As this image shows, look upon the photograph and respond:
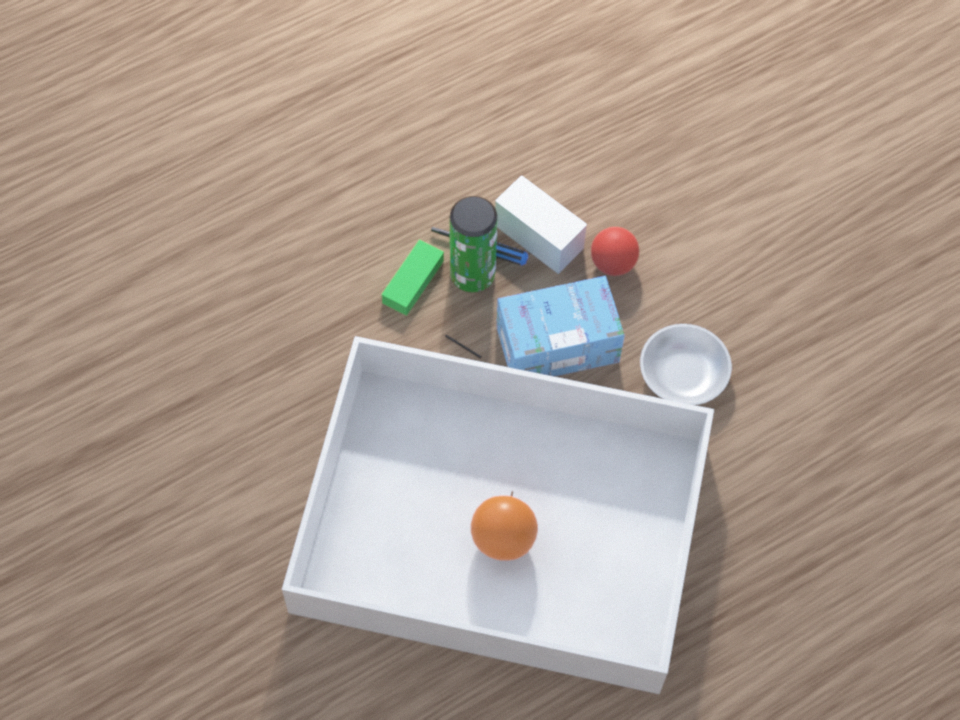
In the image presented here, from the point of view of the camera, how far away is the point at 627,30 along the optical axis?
7.110 ft

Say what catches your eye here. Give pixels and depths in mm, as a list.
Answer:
- bowl (685, 364): 1948 mm
- can (473, 243): 1888 mm

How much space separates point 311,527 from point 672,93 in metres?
0.729

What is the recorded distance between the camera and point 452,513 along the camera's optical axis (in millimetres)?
1863

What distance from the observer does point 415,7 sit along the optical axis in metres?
2.180

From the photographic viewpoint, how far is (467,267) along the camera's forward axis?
76.24 inches

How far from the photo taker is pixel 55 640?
1.796 metres

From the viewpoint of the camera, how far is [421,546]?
6.055 ft

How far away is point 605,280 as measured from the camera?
6.312 ft

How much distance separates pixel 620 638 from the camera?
5.911 feet

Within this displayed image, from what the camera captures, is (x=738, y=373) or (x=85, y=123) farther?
(x=85, y=123)

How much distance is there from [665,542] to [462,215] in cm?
42.1

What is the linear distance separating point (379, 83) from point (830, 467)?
0.730 meters

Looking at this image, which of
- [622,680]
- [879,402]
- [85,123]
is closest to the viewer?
[622,680]

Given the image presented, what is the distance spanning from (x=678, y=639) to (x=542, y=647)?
167 mm

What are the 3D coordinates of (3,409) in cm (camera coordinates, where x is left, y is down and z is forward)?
(53.5, 5.6, 191.7)

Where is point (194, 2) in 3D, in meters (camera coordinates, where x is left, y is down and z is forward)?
(0.365, -0.457, 2.179)

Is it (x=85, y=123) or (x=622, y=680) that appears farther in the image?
(x=85, y=123)
